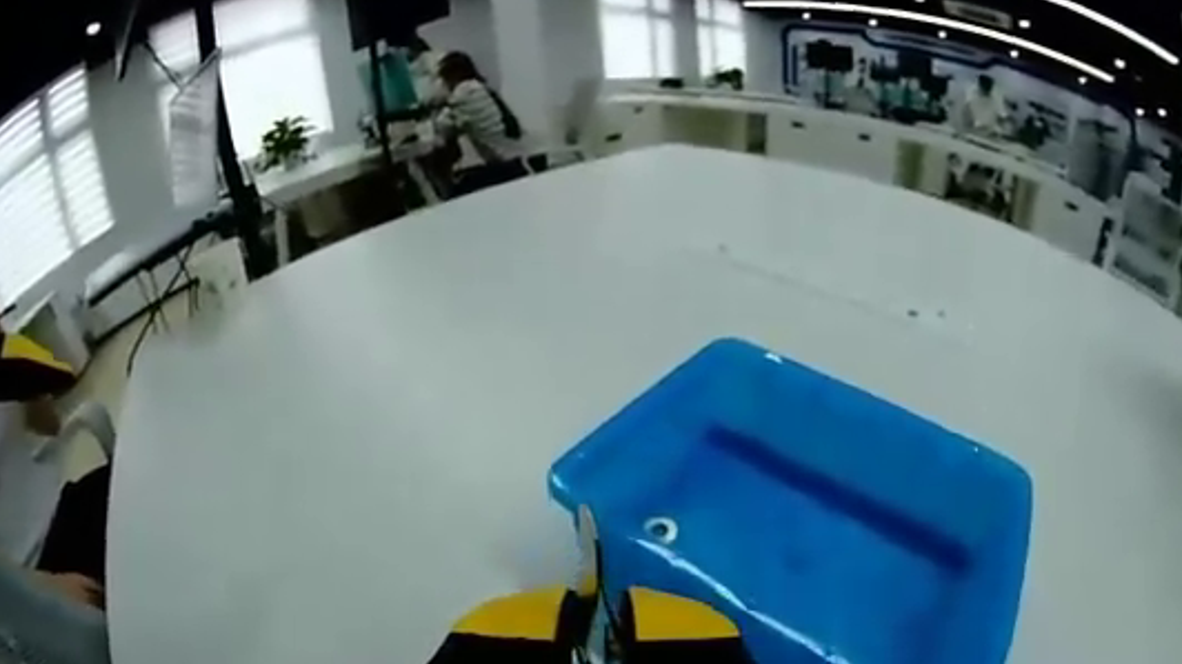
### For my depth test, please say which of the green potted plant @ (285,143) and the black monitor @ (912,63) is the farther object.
The black monitor

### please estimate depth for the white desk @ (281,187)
151.7 centimeters

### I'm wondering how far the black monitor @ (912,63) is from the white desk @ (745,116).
250.3 centimeters

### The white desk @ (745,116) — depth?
325.7 centimeters

